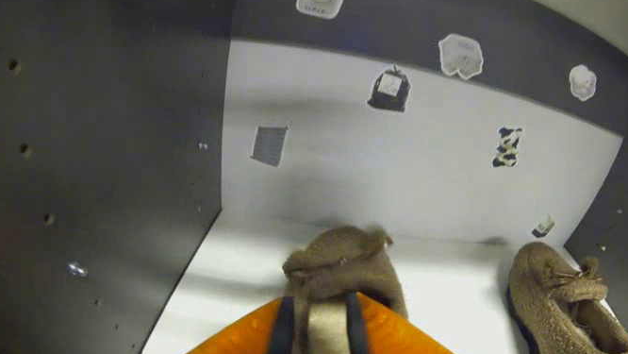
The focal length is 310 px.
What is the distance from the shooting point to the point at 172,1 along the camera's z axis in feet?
0.43

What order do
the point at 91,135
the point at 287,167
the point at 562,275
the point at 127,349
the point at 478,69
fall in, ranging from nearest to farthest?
the point at 91,135, the point at 127,349, the point at 562,275, the point at 478,69, the point at 287,167

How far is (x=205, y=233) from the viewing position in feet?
0.98

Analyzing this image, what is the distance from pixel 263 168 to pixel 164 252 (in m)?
0.15

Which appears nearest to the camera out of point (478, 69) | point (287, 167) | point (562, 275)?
point (562, 275)

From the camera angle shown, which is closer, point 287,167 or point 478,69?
point 478,69

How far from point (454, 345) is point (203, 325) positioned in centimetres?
21.0

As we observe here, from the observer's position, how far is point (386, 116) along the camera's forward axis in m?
0.28

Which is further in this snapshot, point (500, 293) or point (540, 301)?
point (500, 293)

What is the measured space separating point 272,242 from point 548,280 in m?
0.28

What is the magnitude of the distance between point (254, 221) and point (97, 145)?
0.25 meters

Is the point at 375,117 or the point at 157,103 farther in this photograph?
the point at 375,117

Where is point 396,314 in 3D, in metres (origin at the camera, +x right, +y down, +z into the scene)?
(0.037, 0.072, 0.121)

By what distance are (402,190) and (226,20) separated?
0.857 feet

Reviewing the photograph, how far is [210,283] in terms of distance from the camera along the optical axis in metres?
0.24

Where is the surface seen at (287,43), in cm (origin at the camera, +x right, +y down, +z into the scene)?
(-2.5, -13.7, 24.9)

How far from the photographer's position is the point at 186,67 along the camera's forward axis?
18.0 centimetres

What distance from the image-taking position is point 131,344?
14.4 cm

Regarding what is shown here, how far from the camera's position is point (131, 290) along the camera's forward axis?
5.99 inches

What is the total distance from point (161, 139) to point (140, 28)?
0.08 meters

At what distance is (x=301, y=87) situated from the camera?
10.61 inches

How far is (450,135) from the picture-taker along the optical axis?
0.28 m

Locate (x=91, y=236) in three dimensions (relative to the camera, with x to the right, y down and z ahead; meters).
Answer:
(-0.106, 0.033, 0.113)
